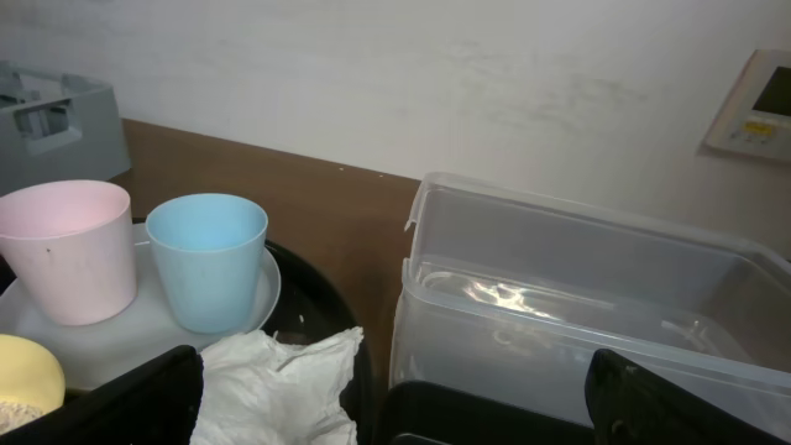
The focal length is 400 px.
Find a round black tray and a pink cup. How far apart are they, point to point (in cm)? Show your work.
Round black tray: at (312, 315), depth ≈ 33.6 cm
Pink cup: at (67, 242), depth ≈ 23.7 cm
Gap across the image ≈ 14.3 cm
Depth gap = 33.6 - 23.7 = 9.9 cm
Total distance = √(gap across the image² + depth gap²) = √(14.3² + 9.9²) = 17.4 cm
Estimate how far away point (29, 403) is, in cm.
20.7
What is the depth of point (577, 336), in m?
0.218
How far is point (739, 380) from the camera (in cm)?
21.6
